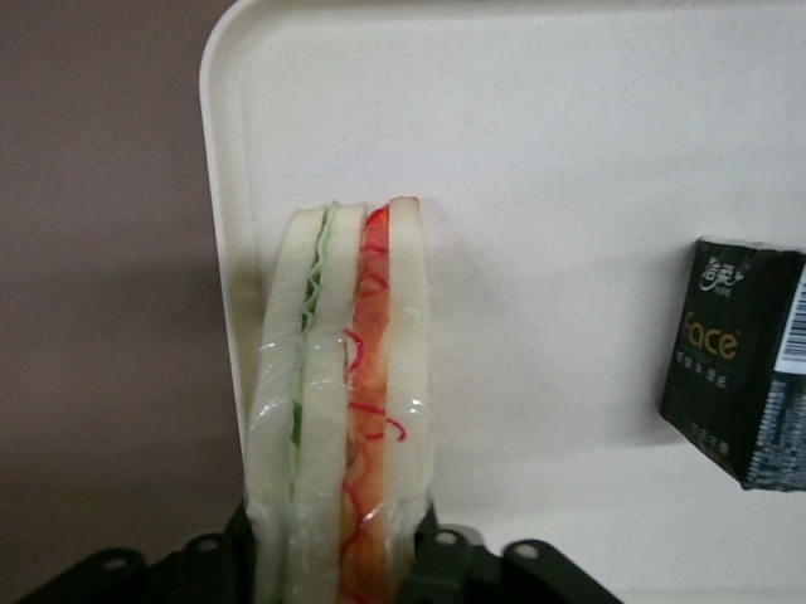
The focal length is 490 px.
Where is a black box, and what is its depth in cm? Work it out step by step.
Pixel: (744, 365)
Edge pixels: (732, 244), (732, 476)
Span in pixels = 476 - 244 = 232 px
True span ≈ 7.5 cm
Depth = focal length × true span / span in pixels = 490 × 7.5 / 232 = 15.8 cm
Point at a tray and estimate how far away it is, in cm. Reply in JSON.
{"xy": [567, 152], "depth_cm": 18.0}
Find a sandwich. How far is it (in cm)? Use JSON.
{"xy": [340, 415], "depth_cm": 13.0}
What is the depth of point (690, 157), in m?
0.180
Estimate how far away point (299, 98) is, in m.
0.176
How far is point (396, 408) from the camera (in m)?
0.133
